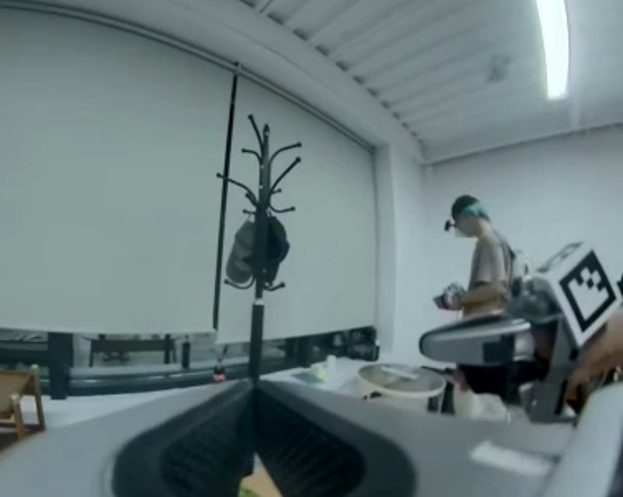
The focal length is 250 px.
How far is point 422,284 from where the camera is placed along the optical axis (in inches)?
110.42

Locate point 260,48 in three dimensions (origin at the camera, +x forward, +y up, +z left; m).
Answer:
(1.398, 1.337, 0.265)

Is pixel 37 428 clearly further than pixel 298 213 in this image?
No

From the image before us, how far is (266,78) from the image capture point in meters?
1.660

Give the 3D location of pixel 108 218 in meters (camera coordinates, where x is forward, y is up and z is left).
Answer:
(0.882, 0.148, 0.902)

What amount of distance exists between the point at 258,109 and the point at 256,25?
581 mm

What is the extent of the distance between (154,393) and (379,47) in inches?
109.67

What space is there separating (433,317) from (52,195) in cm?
345.7

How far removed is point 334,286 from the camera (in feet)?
6.491

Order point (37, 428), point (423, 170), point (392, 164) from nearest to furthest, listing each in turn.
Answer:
1. point (37, 428)
2. point (392, 164)
3. point (423, 170)

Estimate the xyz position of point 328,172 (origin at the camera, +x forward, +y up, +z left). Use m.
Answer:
(2.043, 0.618, -0.147)

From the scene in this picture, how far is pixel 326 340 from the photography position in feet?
7.809

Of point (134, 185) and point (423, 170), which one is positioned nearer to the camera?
point (134, 185)

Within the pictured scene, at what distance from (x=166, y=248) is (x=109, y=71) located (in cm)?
103.1

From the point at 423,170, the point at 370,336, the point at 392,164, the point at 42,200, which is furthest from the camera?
the point at 423,170

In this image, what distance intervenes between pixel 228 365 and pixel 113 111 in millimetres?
1669

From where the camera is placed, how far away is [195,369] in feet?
4.456

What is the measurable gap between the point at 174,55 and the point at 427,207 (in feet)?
10.120

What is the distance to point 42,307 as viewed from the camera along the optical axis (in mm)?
636

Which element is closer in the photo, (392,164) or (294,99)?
(294,99)

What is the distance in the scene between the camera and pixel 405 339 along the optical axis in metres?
2.440

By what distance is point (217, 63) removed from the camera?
4.490 feet

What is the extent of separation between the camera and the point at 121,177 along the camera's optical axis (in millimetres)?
935
